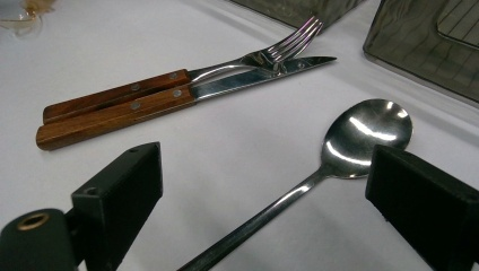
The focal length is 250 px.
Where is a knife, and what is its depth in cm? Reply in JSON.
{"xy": [63, 132], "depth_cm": 14.6}
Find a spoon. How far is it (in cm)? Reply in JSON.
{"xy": [374, 123], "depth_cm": 12.6}
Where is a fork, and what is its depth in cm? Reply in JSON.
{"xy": [264, 59], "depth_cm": 18.2}
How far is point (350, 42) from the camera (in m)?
0.194
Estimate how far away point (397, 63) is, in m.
0.168
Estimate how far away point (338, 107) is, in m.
0.155
